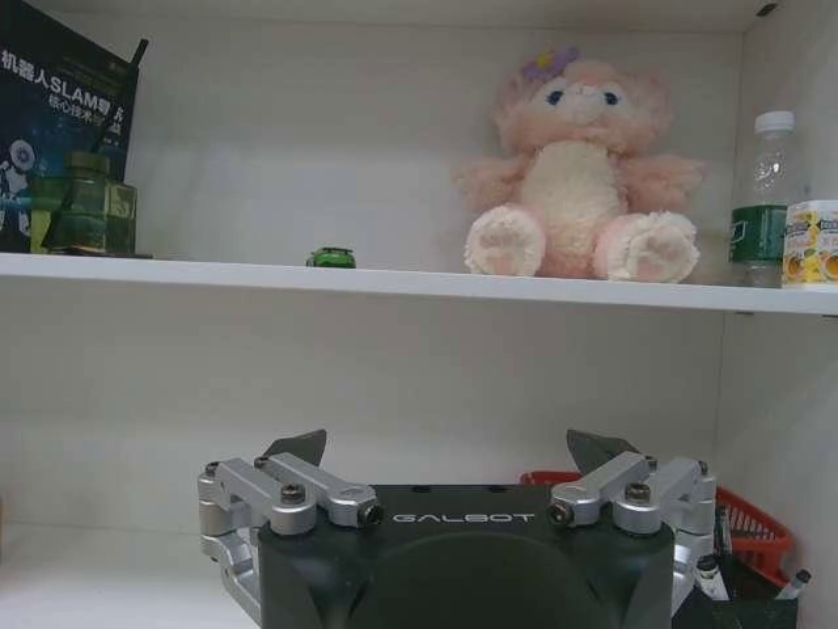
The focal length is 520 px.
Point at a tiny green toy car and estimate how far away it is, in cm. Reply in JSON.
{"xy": [330, 257], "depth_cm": 47.5}
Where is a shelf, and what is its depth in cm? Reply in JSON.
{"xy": [393, 282], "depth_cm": 41.3}
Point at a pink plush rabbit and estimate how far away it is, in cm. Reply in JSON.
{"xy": [572, 178], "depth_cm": 51.0}
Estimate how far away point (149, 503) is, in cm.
67.7
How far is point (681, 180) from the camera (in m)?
0.502
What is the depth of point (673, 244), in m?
0.417
